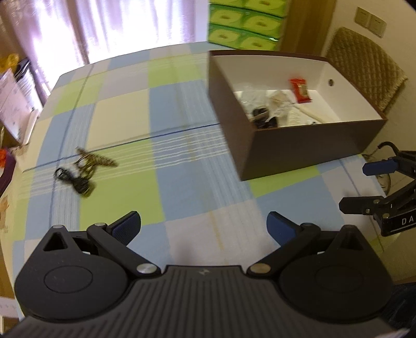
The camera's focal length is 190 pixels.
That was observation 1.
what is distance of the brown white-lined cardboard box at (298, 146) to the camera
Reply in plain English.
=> It's roughly 25.2 cm from the lens.
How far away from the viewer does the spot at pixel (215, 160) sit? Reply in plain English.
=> Estimated at 32.8 cm.
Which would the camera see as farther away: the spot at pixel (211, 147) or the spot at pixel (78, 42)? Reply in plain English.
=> It's the spot at pixel (78, 42).
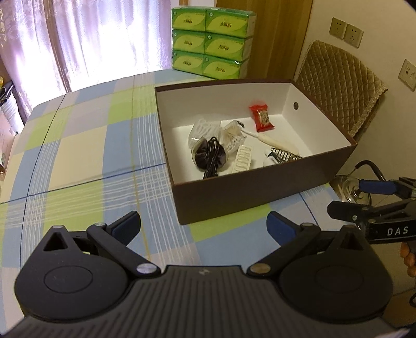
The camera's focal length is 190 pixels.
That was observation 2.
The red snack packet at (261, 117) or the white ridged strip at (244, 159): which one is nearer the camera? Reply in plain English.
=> The closer one is the white ridged strip.
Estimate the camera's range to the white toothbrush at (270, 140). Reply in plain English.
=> Around 41.3 cm.
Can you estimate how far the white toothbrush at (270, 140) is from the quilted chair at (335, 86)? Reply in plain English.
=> I'd say 49.8 cm.
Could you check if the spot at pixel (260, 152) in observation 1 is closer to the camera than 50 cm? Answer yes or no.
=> Yes
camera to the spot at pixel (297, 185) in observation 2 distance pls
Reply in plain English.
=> Looks like 30.6 cm.
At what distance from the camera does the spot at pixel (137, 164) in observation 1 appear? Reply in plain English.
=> It's about 32.1 cm away.
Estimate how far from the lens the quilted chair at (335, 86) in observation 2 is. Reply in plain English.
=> The depth is 59.8 cm.
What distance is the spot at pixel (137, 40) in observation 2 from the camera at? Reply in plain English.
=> Looks like 109.6 cm.
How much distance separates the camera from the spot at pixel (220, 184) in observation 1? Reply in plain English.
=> The spot at pixel (220, 184) in observation 1 sits about 30.4 cm away.
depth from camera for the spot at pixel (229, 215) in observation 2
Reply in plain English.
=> 31.0 cm from the camera.
